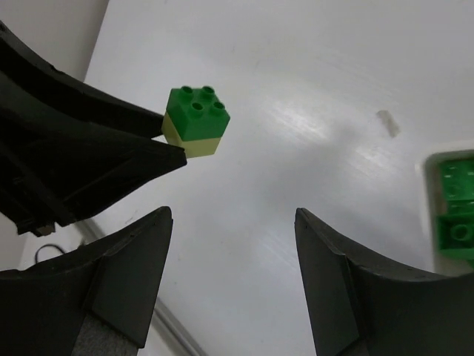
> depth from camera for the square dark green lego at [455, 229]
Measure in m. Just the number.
0.230
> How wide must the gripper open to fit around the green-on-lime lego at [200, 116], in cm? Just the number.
3.9
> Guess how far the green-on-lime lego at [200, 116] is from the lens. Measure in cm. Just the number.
18.5
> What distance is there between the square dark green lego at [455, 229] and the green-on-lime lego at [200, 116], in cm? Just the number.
21.7
